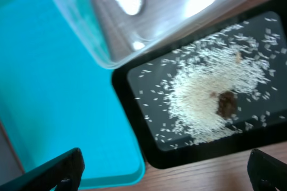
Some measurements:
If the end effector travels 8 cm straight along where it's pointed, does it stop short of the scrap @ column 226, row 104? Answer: Yes.
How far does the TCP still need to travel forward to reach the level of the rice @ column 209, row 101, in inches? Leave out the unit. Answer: 7.1
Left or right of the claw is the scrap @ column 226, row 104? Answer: right
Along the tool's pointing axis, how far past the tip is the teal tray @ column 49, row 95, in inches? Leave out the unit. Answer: 9.6
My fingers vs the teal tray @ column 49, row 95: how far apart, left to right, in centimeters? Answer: left: 23.8
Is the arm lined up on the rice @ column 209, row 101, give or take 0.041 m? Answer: No.
